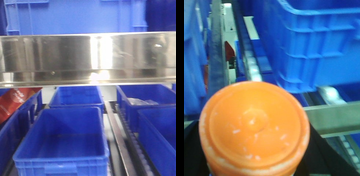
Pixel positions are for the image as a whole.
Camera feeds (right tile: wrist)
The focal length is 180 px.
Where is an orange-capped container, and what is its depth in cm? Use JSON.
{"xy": [254, 124], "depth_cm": 8.0}
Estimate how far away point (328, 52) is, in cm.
31.1
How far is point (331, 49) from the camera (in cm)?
30.8
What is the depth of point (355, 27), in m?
0.277
